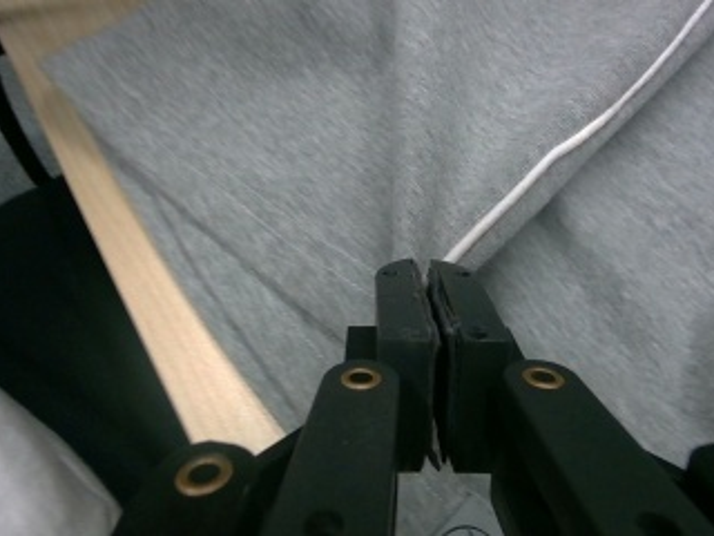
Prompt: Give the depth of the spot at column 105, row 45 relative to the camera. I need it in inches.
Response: Approx. 8.0 in

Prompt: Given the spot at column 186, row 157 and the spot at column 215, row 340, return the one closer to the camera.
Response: The spot at column 215, row 340

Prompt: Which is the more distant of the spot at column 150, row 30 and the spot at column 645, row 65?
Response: The spot at column 150, row 30

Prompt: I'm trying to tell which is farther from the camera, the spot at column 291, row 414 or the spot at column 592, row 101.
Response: The spot at column 592, row 101

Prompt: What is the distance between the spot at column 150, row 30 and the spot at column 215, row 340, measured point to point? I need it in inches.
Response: Approx. 5.6 in

